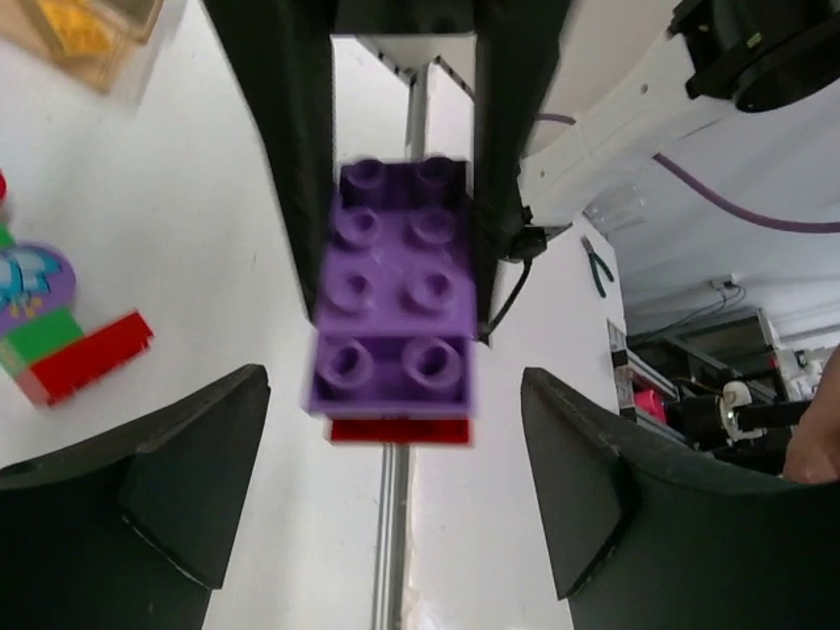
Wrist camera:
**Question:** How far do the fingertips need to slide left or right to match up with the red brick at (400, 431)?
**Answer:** The arm's lateral step to align the jaws with the red brick at (400, 431) is 0.4 cm to the right.

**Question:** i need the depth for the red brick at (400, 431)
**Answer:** The photo places the red brick at (400, 431) at a depth of 11.1 cm.

